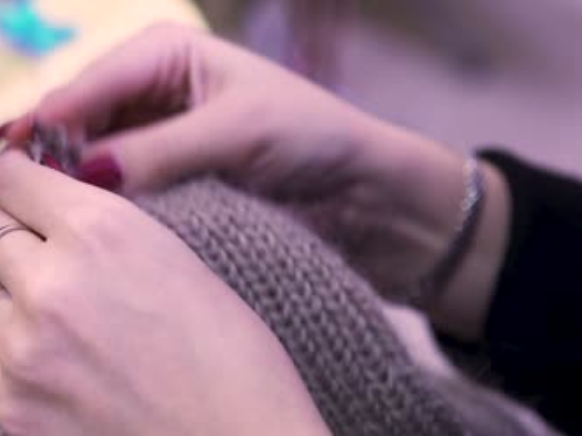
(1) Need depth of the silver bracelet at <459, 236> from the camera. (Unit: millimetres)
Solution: Seen from the camera, the silver bracelet at <459, 236> lies at a depth of 501 mm.
